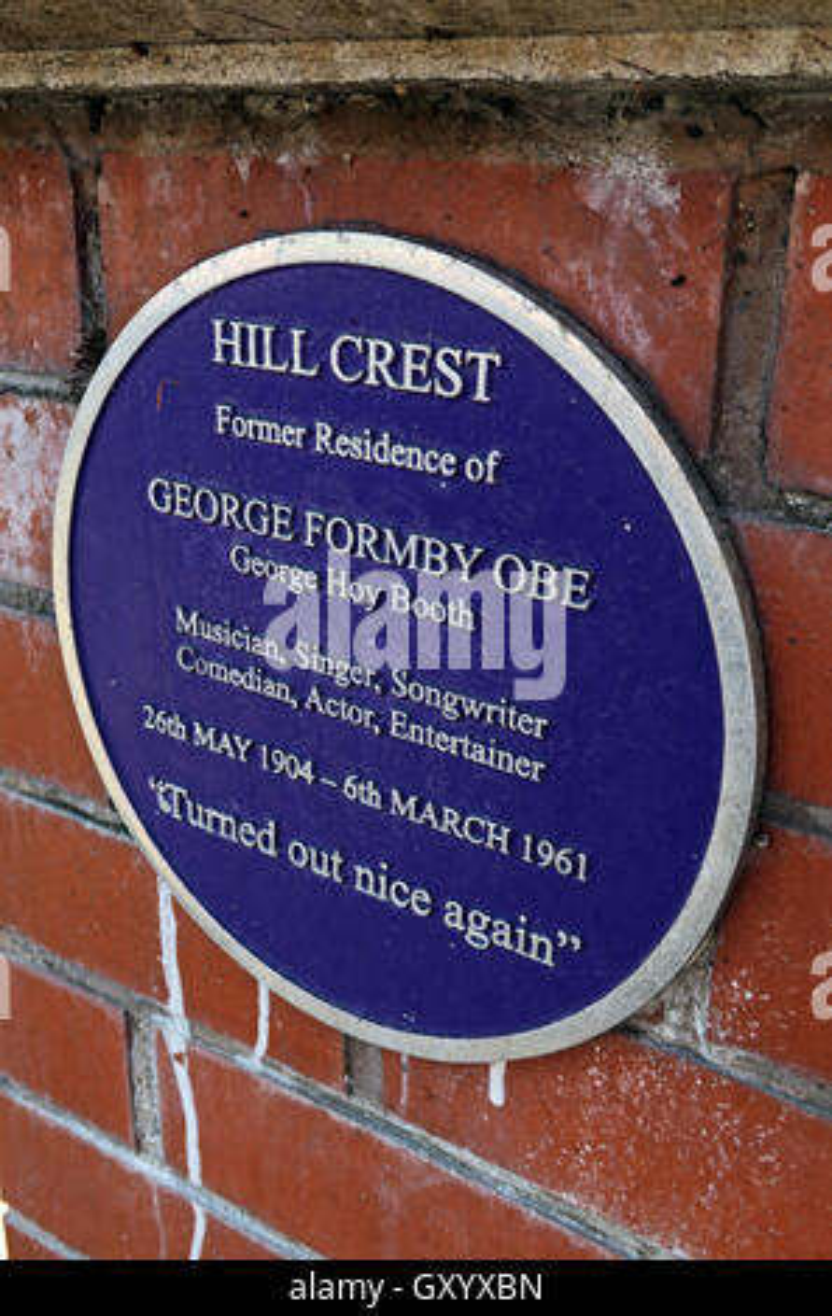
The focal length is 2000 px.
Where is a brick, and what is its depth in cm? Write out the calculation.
Position in the image: (472, 211)
Endpoints: (102, 189), (718, 278)
Apparent span = √((718 − 102)² + (278 − 189)²) = 622 px
True span ≈ 18.7 cm
Distance from the camera = focal length × true span ÷ apparent span = 2000 × 18.7 ÷ 622 = 60.1 cm
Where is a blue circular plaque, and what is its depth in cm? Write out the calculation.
Position in the image: (404, 645)
Endpoints: (219, 259), (595, 1031)
Apparent span = √((595 − 219)² + (1031 − 259)²) = 859 px
True span ≈ 28.2 cm
Distance from the camera = focal length × true span ÷ apparent span = 2000 × 28.2 ÷ 859 = 65.7 cm
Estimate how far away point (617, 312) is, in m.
0.595
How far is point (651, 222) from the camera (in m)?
0.583
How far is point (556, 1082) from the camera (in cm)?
69.7
